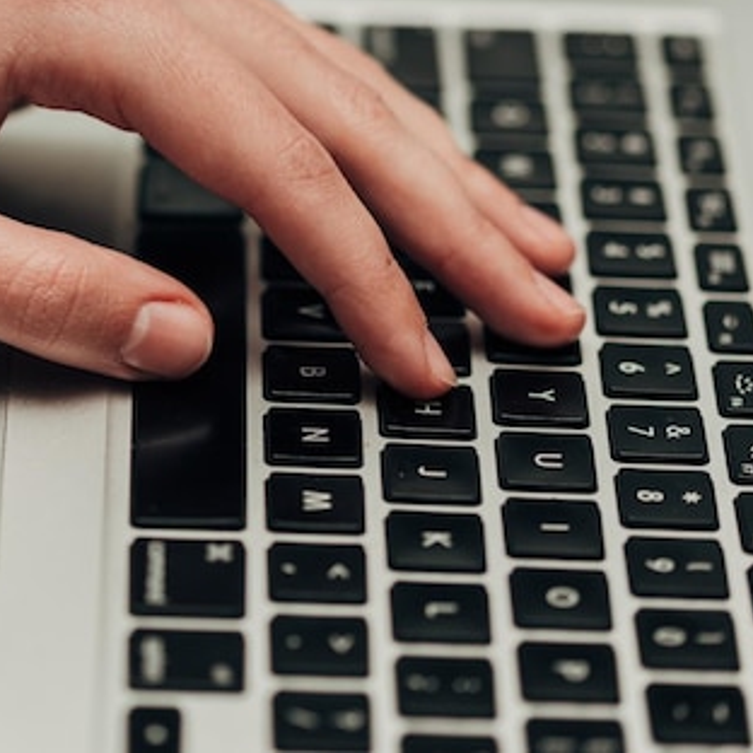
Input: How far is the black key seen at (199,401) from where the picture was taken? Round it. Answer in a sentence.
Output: Relative to the camera, the black key seen at (199,401) sits at a depth of 44 centimetres.
